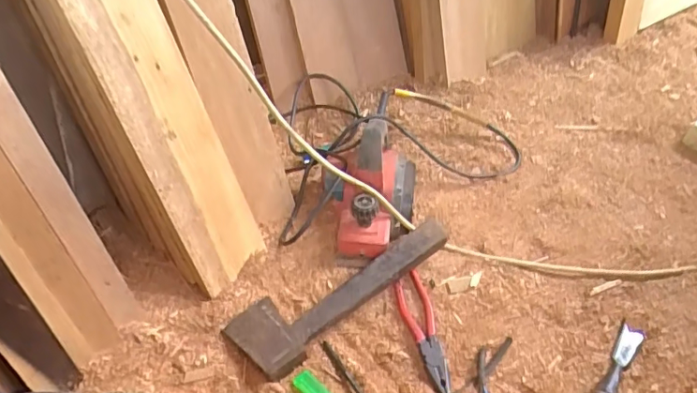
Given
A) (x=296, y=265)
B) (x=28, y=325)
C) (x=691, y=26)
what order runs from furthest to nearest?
(x=691, y=26) > (x=296, y=265) > (x=28, y=325)

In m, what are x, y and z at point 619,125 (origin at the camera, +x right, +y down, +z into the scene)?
(0.570, -0.150, 1.092)

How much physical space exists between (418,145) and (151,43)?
51.0 centimetres

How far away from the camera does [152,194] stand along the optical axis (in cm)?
70.0

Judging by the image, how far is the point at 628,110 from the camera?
1138 mm

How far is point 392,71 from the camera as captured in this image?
1245 mm

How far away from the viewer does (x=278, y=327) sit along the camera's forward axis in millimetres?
725

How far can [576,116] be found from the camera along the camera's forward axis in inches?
43.98

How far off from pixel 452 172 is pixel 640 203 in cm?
33.8

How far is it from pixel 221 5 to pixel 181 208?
10.77 inches

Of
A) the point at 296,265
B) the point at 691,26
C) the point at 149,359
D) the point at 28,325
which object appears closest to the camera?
the point at 28,325

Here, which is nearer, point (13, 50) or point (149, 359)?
point (149, 359)

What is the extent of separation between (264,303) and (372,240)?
0.186 m

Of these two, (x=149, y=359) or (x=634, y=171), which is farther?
(x=634, y=171)

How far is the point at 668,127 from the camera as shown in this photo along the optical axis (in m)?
1.090

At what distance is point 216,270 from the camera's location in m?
0.771

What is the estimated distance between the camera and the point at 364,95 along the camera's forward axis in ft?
3.663

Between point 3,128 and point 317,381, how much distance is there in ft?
1.511

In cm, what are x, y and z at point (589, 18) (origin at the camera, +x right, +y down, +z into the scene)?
(63.3, -46.7, 136.7)

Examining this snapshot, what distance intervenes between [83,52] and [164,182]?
178 mm

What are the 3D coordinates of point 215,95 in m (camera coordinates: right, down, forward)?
(-0.183, -0.140, 0.744)

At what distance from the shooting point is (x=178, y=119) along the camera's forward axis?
696mm

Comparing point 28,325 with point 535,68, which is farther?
point 535,68
